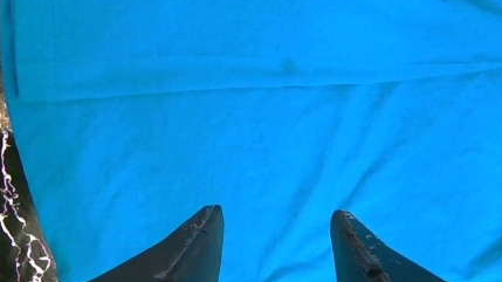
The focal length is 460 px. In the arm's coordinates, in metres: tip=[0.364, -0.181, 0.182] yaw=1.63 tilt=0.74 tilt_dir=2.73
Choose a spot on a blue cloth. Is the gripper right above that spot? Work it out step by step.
Blue cloth: at (196, 63)
Going straight down, the gripper lands at: (182, 135)
Error right in the picture ~ 0.009 m
Error up in the picture ~ 0.047 m
Picture right, in the arm's axes = (cos(yaw), sin(yaw)) = (cos(1.63), sin(1.63)) = (-0.059, 0.998)
Picture up, in the arm's axes = (-sin(yaw), cos(yaw)) = (-0.998, -0.059)
Move = error right * picture right + error up * picture up = 0.009 * (-0.059, 0.998) + 0.047 * (-0.998, -0.059) = (-0.047, 0.006) m
Goal = tip + move = (0.364, -0.181) + (-0.047, 0.006) = (0.317, -0.175) m
Distance to move = sqrt((-0.047)**2 + 0.006**2) = 0.047 m
Lined up (within 0.02 m)? 0.047 >= 0.02, so no
